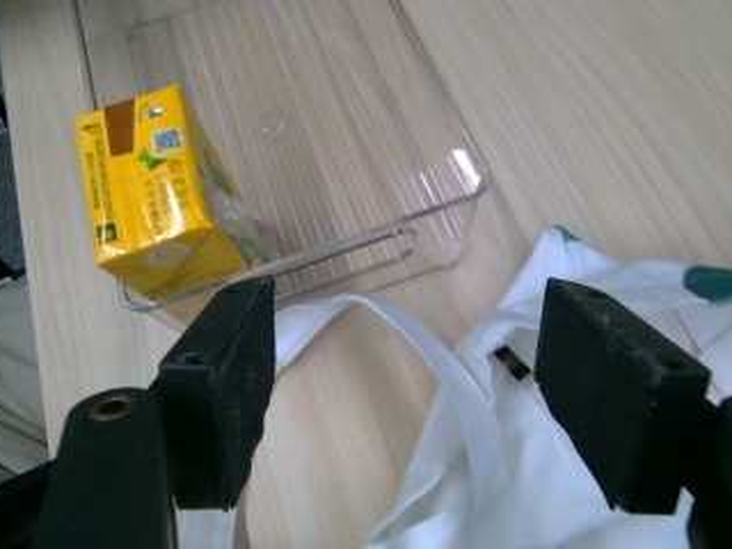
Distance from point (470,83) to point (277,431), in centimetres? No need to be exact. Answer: 24
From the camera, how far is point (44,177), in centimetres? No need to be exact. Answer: 31
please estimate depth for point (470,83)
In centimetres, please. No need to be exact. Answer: 32
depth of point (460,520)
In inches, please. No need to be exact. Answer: 7
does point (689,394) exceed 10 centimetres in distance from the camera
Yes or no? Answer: No.
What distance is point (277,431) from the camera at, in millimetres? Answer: 246
